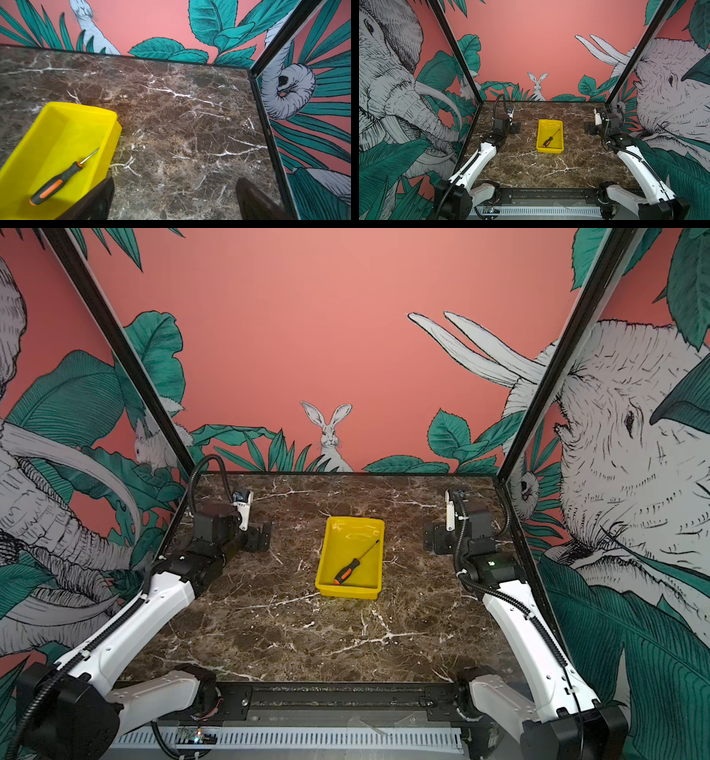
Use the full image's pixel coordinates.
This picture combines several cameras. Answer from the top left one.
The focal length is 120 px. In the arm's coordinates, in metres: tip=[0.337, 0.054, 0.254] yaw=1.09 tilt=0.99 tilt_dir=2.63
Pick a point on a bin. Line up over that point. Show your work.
Bin: at (62, 122)
Spot straight below the gripper: (169, 187)
Offset right in the image ≈ -0.285 m
Offset up in the image ≈ 0.144 m
Image right, in the arm's axes = (cos(yaw), sin(yaw)) = (cos(1.09), sin(1.09)) = (0.462, 0.887)
Image up, in the arm's axes = (-sin(yaw), cos(yaw)) = (-0.887, 0.462)
Move = offset right · image right + offset up · image up = -0.285 · (0.462, 0.887) + 0.144 · (-0.887, 0.462) = (-0.259, -0.186) m
Goal = tip + move = (0.337, 0.054) + (-0.259, -0.186) = (0.078, -0.132) m
Length of the move = √((-0.259)² + (-0.186)²) = 0.319 m
Lined up before moving (within 0.02 m)? 0.319 ≥ 0.02, so no
